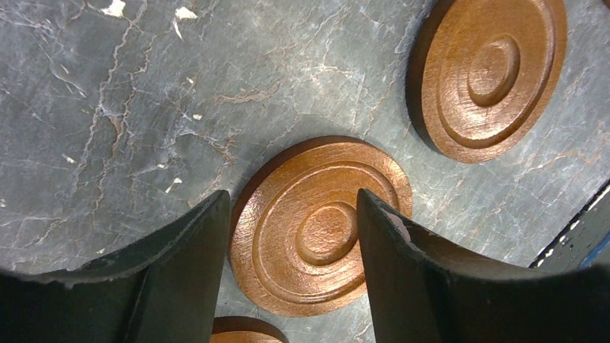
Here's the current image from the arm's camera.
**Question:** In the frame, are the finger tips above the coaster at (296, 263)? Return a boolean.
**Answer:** True

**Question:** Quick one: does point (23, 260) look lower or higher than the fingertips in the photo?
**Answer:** Lower

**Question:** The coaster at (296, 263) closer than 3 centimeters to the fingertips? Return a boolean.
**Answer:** False

